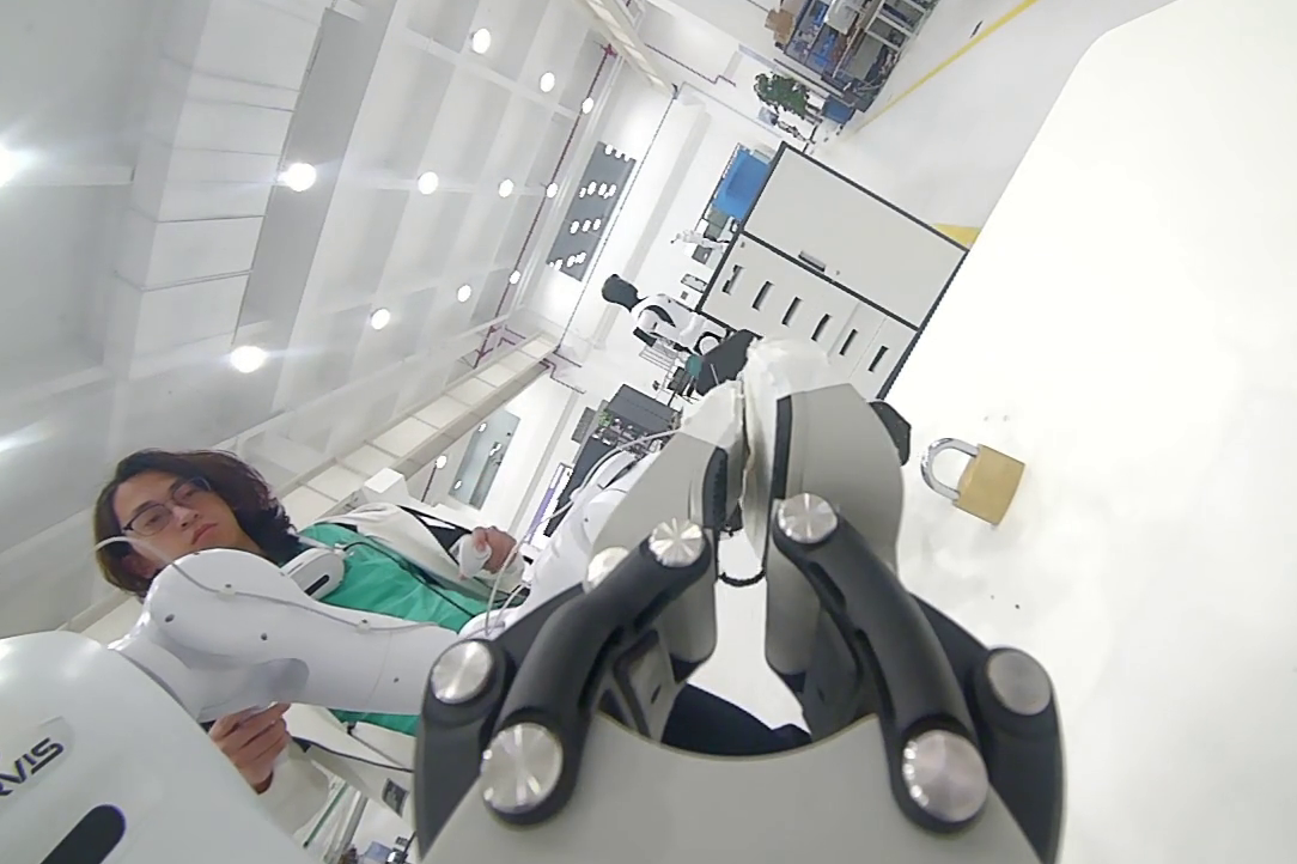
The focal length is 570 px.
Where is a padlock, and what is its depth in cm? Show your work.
Pixel: (984, 481)
Opposite edges: (954, 505), (981, 445)
Size in pixels = √((981 − 954)² + (505 − 445)²) = 66 px
True size ≈ 4.3 cm
Distance from the camera = focal length × true size ÷ size in pixels = 570 × 4.3 ÷ 66 = 37.1 cm
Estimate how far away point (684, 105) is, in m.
5.927
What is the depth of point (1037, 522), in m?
0.336
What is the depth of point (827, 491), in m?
0.101
